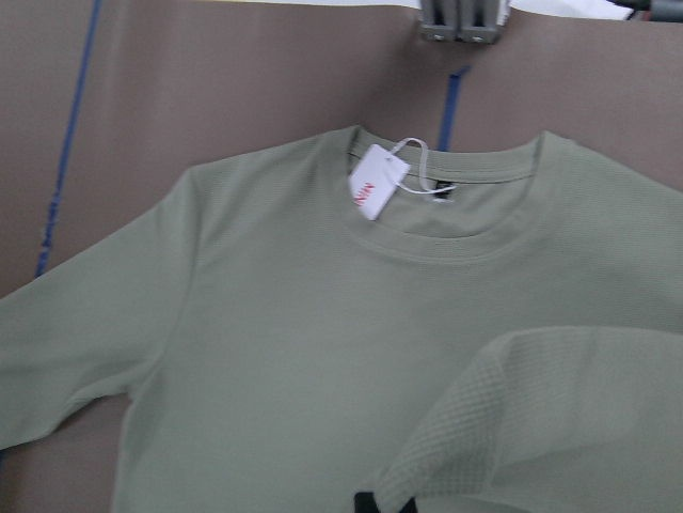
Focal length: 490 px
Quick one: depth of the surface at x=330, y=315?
44 cm
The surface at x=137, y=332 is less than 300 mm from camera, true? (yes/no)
no
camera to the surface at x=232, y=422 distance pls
45 cm
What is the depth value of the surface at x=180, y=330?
47 cm
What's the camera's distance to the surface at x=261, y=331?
45 cm
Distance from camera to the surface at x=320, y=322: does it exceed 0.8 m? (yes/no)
no
